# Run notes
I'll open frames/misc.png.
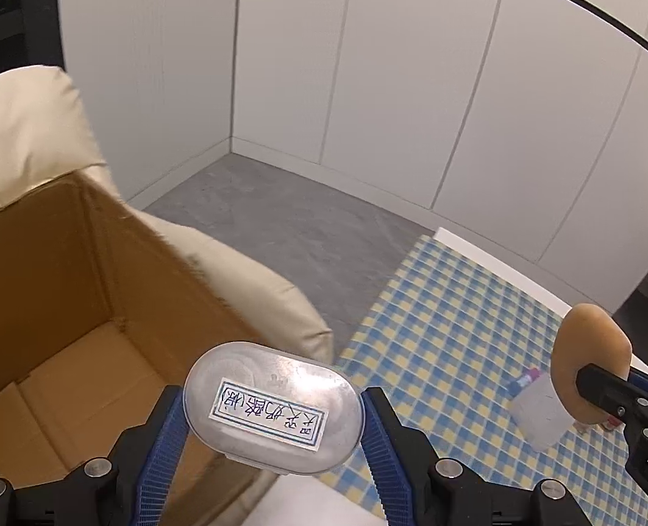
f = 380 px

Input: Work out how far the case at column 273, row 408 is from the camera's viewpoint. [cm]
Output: Around 10.5 centimeters.
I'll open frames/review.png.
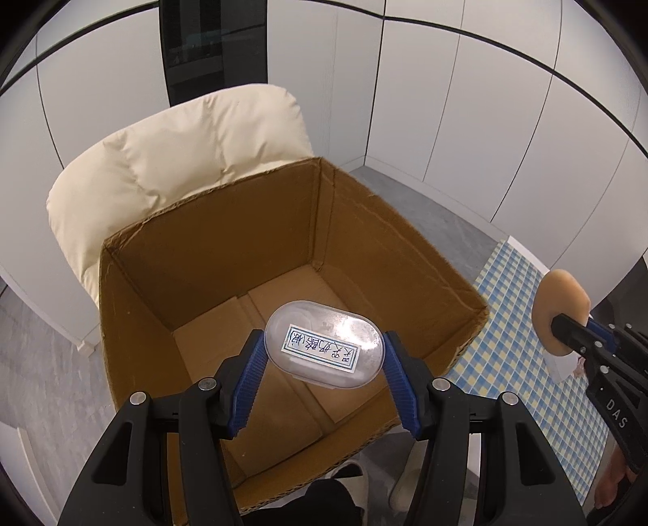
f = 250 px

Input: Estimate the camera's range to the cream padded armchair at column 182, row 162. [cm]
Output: Around 34.6 centimeters.
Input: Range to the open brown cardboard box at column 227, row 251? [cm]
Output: Around 31.9 centimeters.
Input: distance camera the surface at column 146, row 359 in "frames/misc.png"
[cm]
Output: Around 38.5 centimeters.
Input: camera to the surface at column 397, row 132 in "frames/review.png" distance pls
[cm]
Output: Around 123.7 centimeters.
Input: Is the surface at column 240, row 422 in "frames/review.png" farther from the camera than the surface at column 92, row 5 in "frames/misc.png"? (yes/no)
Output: No.
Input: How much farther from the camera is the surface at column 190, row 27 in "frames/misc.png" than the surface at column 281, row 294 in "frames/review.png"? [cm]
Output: 59.4 centimeters.
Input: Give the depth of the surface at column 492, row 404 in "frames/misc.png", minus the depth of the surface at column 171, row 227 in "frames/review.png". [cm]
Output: 15.2 centimeters.
